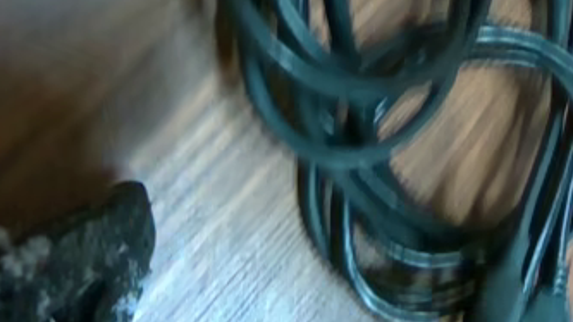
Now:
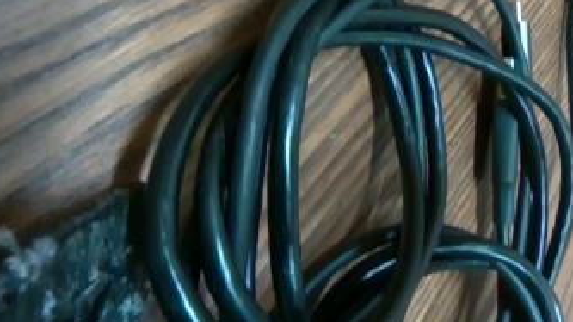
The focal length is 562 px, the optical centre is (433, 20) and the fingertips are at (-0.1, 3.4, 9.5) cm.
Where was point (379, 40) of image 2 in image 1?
out of view
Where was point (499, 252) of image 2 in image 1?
[548, 52]
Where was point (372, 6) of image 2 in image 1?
out of view
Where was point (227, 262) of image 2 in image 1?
out of view
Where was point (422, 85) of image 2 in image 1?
out of view
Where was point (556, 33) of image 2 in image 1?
out of view
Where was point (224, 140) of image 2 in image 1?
out of view
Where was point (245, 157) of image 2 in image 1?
out of view
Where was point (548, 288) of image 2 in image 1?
out of view
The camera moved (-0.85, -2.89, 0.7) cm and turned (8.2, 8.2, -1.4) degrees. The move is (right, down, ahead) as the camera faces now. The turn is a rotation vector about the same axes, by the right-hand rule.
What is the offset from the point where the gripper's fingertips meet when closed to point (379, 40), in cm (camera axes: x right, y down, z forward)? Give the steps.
In image 1: out of view, so can't triangulate
Depth by eye ≈ 12.6 cm
Right of the camera = (x - centre x) × depth / focal length = (379 - 433) × 12.6 / 562 = -1.2 cm
Down from the camera = (y - centre y) × depth / focal length = (40 - 20) × 12.6 / 562 = 0.4 cm
Offset = (right, down, depth) - fingertips = (-1.2, 0.4, 12.6) - (-0.1, 3.4, 9.5) = (-1.1, -3.0, 3.1) cm
Is that point where the fingertips would close? no
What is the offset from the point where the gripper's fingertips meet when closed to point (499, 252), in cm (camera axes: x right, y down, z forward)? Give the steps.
In image 1: (548, 52)
Lens distortion: small
Corrected for the turn = (548, 52) rotated by (-8.2, -8.2, 1.4) degrees = (465, 135)
Parallax in y = 135 - 252 = -117 px
Pixels from centre = 135 - 20 = 115 px
Depth = (focal length × move down - pixels from centre × move ahead) / parallax = (562 × (-2.89) - 115 × 0.7) / (-117) = (-1624.18 - 80.5) / (-117) = -1704.68 / (-117) = 14.6 cm
Right of the camera = (x - centre x) × depth / focal length = (499 - 433) × 14.6 / 562 = 1.7 cm
Down from the camera = (y - centre y) × depth / focal length = (252 - 20) × 14.6 / 562 = 6.0 cm
Offset = (right, down, depth) - fingertips = (1.7, 6.0, 14.6) - (-0.1, 3.4, 9.5) = (1.8, 2.6, 5.1) cm
Is that point where the fingertips would close? no
